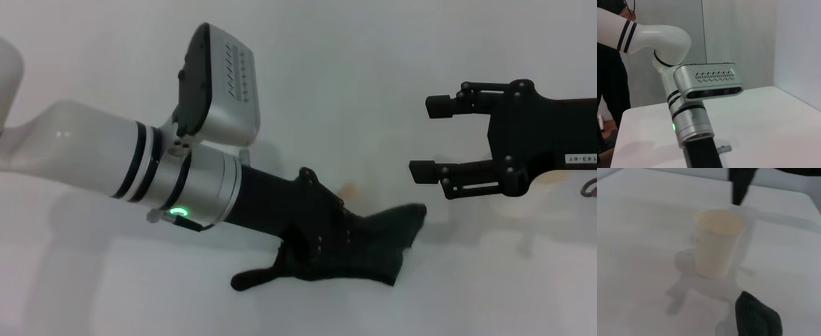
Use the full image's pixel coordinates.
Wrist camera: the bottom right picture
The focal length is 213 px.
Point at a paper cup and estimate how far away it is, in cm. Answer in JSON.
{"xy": [717, 243], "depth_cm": 27.2}
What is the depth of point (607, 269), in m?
0.303
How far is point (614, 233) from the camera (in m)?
0.378
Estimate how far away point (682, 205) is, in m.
0.510
